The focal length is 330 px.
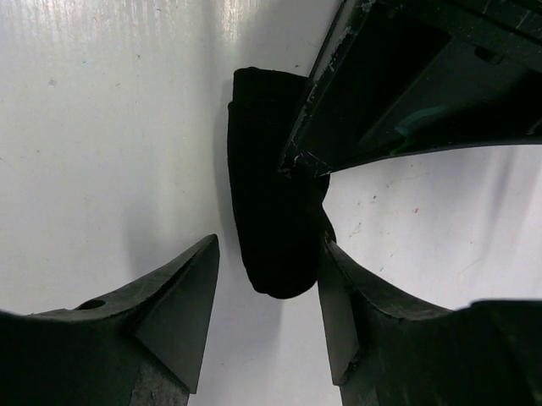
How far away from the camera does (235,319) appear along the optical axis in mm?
174

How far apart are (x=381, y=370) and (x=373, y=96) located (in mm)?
75

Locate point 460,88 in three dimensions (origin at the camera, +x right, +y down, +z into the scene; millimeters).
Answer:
(52, -32, 93)

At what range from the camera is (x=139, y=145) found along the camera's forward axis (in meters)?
0.133

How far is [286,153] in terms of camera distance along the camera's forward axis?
127 mm

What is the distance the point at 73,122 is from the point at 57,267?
0.061 metres

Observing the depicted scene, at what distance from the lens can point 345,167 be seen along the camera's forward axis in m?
0.127

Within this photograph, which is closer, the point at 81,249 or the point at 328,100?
the point at 328,100

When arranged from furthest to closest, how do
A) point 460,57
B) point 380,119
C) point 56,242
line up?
point 56,242 → point 380,119 → point 460,57

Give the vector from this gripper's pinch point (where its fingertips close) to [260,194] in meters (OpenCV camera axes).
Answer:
(-0.002, -0.021, -0.004)

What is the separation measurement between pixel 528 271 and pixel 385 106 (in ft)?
0.752

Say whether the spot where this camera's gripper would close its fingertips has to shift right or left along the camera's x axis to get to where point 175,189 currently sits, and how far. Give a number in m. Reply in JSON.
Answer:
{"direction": "left", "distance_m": 0.039}

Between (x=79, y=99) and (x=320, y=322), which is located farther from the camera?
(x=320, y=322)

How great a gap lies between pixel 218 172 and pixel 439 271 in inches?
6.28

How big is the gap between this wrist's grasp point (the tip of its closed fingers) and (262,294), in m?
0.040

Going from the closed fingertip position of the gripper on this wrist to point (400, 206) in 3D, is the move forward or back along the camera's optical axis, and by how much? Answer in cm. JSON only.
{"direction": "forward", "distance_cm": 3.8}

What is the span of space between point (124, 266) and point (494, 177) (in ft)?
0.705

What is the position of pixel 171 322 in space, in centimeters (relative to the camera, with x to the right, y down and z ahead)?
(-2.8, 3.2, 8.6)

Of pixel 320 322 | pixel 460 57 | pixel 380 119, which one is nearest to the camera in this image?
pixel 460 57

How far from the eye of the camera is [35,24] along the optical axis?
0.363 feet

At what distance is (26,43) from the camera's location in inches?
4.39

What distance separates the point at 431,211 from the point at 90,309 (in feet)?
0.598

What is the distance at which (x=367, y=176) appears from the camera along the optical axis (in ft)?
0.570

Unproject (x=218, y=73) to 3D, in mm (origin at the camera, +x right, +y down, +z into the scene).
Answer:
(-24, -52, 134)

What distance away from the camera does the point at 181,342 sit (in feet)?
0.310

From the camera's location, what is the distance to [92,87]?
0.122 m

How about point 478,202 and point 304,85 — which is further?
point 478,202
